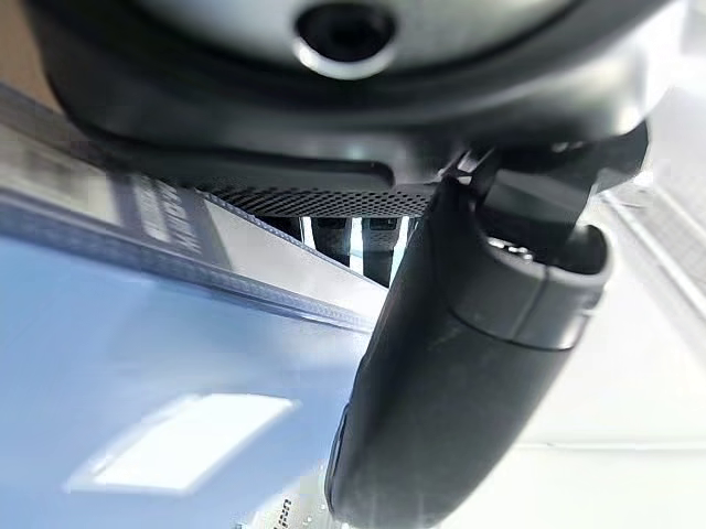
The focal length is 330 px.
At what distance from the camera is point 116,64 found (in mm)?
45

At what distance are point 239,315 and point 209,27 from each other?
0.233ft

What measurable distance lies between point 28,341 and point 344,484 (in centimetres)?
8.4

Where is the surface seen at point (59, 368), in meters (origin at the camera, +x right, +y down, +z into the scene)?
(-0.072, 0.022, 0.078)

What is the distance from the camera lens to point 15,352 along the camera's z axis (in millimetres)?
71

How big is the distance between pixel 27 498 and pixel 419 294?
129 millimetres

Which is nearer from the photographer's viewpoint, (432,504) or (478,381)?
(478,381)

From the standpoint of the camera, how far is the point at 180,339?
0.09 meters

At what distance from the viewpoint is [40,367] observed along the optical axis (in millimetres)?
76

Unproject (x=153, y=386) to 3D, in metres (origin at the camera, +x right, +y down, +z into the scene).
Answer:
(-0.062, 0.032, 0.097)

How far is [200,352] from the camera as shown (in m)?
0.10

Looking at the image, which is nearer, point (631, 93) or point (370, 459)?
point (631, 93)

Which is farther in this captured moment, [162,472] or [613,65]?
[162,472]

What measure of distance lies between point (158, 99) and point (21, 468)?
0.11 meters

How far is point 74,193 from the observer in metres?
0.07

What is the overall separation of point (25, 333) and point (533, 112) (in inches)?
4.06

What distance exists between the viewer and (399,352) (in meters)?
0.07

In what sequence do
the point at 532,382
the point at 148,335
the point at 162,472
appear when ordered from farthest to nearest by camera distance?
the point at 162,472, the point at 148,335, the point at 532,382

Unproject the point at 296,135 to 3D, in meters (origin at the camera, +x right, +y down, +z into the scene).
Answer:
(-0.011, -0.022, 0.052)

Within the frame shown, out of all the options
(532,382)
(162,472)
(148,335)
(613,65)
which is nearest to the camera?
(613,65)

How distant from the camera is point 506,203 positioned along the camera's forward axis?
0.06 meters

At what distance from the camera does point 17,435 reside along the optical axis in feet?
0.27
